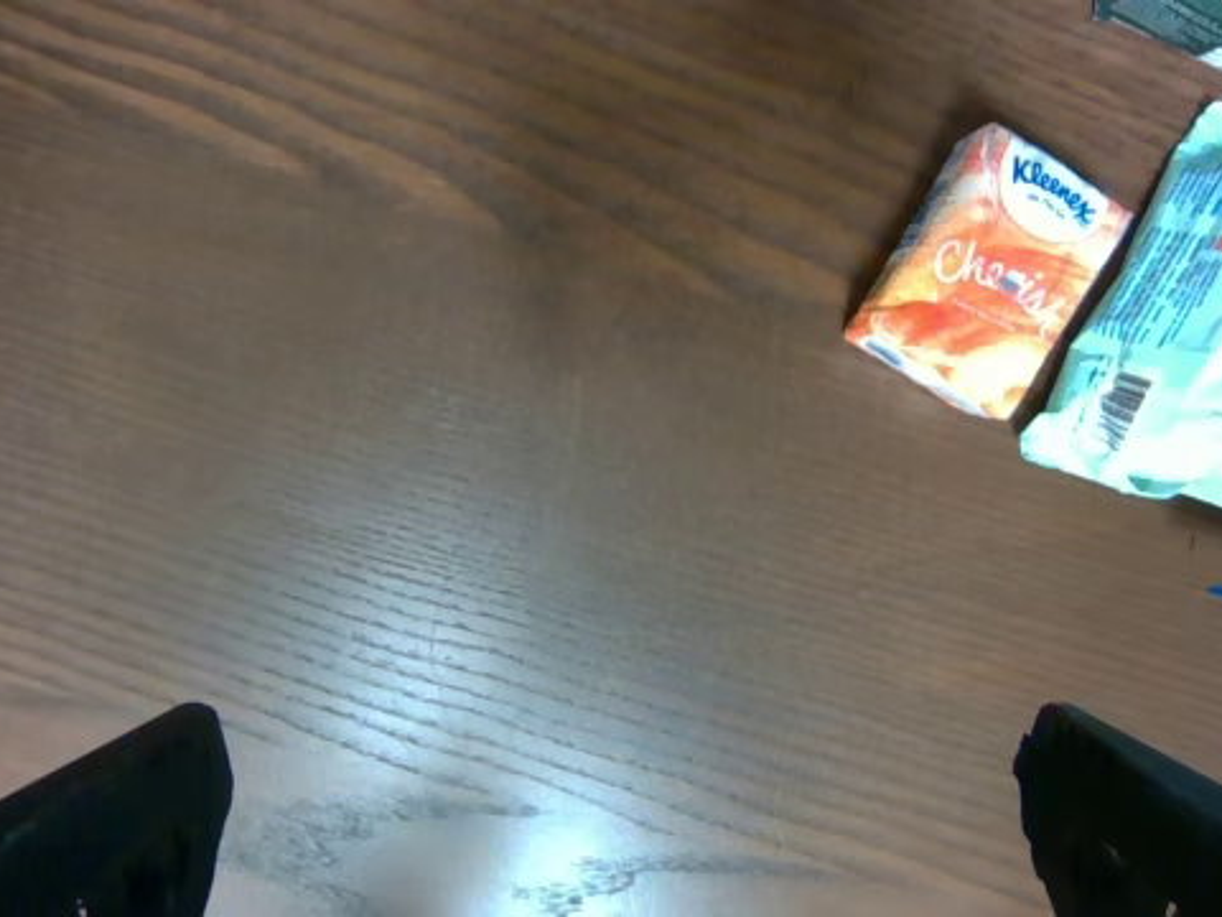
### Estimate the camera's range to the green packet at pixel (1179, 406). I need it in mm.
244 mm.

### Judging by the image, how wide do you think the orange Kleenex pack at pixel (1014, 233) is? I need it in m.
0.054 m.

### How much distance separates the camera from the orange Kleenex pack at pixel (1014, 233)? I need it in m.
0.240 m.

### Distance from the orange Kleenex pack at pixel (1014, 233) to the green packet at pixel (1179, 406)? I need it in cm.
7.2 cm.

